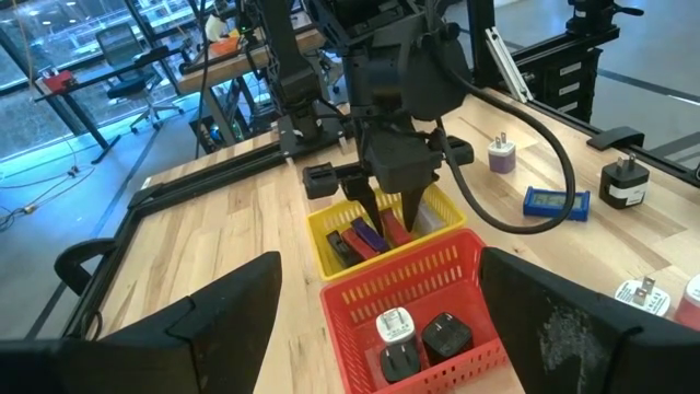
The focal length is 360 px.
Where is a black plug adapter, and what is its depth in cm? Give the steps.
Position in the image: (448, 338)
Edges: (424, 345), (467, 326)
Span in the image = √((467 - 424)² + (345 - 326)²) = 47 px
Real span ≈ 3.7 cm
Distance from the camera = focal length · real span / span in the image = 360 · 3.7 / 47 = 28.3 cm
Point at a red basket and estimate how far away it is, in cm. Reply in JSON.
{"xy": [423, 280], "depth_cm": 34.1}
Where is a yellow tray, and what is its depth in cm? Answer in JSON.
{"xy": [331, 219], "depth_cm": 42.7}
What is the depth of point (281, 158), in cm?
68.4
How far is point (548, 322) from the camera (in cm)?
7.5
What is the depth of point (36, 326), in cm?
194.2
